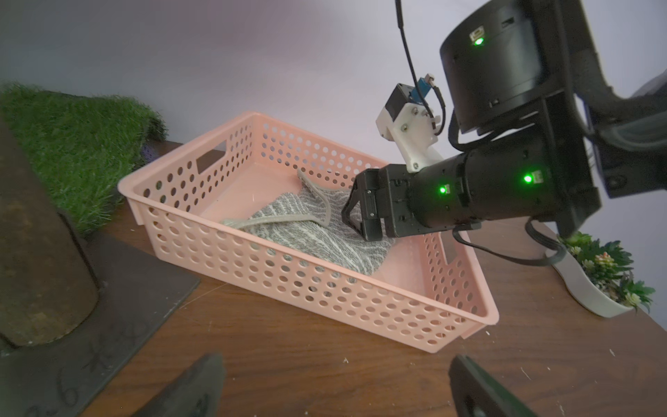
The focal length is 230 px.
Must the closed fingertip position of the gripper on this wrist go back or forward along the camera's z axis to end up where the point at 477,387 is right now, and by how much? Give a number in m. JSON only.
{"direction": "back", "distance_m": 0.021}

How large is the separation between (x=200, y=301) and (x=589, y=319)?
2.020 feet

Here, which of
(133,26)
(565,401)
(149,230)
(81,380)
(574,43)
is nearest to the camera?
(574,43)

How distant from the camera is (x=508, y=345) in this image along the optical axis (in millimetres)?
314

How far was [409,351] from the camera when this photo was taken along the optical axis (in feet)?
0.869

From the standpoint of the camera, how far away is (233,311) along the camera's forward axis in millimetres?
236

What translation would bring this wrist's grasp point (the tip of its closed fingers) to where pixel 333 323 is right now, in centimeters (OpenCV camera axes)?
(0.0, 6.1, 16.5)

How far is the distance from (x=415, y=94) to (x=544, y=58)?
11.0 centimetres

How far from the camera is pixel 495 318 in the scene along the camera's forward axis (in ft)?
0.701

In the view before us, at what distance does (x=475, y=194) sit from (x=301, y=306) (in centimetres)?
19.4

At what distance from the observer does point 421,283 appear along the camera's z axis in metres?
0.332

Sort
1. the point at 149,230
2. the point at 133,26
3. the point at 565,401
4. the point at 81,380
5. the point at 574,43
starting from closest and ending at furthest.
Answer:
the point at 574,43
the point at 81,380
the point at 149,230
the point at 565,401
the point at 133,26

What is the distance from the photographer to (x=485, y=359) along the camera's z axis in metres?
0.285

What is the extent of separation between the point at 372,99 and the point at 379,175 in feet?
0.861

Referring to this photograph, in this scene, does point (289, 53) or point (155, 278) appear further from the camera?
point (289, 53)

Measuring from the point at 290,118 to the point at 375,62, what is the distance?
179 mm

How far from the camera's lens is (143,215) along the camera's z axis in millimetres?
205

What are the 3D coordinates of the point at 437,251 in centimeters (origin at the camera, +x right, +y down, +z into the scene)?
(14.5, 4.5, 32.4)

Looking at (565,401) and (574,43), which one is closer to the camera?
(574,43)

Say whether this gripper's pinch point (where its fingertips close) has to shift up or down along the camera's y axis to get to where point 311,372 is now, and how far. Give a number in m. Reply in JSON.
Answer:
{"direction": "down", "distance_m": 0.085}

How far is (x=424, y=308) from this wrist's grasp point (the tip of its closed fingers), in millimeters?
149

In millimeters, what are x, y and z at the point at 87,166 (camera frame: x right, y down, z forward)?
(-293, -56, 278)

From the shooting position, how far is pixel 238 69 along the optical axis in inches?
15.60

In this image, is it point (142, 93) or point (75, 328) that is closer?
point (75, 328)

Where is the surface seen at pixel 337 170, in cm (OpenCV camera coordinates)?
(0.9, -7.8, 42.9)

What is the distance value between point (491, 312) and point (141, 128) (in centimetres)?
50.7

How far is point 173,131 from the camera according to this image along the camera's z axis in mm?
444
